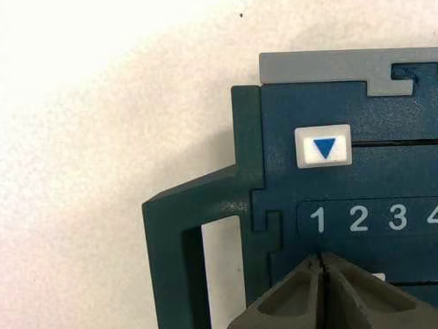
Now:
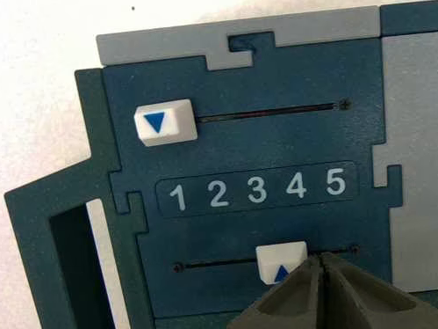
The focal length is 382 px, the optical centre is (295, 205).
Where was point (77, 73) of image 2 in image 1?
[233, 89]
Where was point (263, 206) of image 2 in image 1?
[402, 233]
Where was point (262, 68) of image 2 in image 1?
[421, 97]
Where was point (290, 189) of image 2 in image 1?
[430, 219]
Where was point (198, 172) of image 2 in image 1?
[343, 196]
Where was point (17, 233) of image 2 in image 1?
[149, 244]
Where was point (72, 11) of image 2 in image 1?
[178, 13]
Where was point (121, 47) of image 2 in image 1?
[284, 66]
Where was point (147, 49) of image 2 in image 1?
[309, 70]
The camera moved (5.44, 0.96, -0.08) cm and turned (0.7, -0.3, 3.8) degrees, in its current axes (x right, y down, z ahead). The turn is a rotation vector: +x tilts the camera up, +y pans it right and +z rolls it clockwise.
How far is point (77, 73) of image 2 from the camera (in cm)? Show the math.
In image 1: (233, 89)
Lens distortion: small
Without the rotation = (233, 89) rotated by (-0.7, 0.3, -3.8) degrees = (228, 98)
Disparity in x = 228 − 77 = 151 px
Pixels from centre = 228 − 295 = -67 px
Depth = (focal length × move right − pixels from centre × move ahead) / disparity = (382 × 5.44 − (-67) × (-0.08)) / 151 = (2078.08 − 5.36) / 151 = 2072.72 / 151 = 13.7 cm
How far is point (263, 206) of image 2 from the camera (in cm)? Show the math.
In image 1: (402, 233)
Lens distortion: small
Without the rotation = (402, 233) rotated by (-0.7, 0.3, -3.8) degrees = (406, 230)
Disparity in x = 406 − 263 = 143 px
Pixels from centre = 406 − 295 = 111 px
Depth = (focal length × move right − pixels from centre × move ahead) / disparity = (382 × 5.44 − 111 × (-0.08)) / 143 = (2078.08 − (-8.88)) / 143 = 2086.96 / 143 = 14.6 cm
